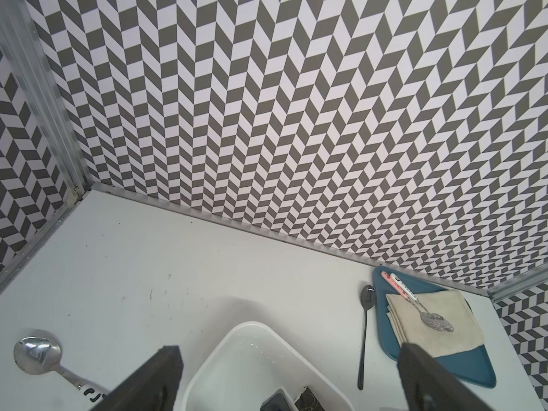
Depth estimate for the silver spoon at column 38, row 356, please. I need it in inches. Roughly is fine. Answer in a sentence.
In camera coordinates, the silver spoon at column 38, row 356 has a depth of 12 inches.
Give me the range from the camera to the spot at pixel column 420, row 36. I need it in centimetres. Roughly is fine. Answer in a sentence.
Along the camera's viewing axis, the spot at pixel column 420, row 36 is 31 centimetres out.
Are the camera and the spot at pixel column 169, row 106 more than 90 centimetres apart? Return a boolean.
False
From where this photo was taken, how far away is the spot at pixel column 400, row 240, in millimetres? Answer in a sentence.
The spot at pixel column 400, row 240 lies at roughly 588 millimetres from the camera.
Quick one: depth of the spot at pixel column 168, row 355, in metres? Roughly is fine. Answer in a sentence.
The range from the camera to the spot at pixel column 168, row 355 is 0.09 metres.
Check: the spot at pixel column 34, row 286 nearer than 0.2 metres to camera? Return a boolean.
False
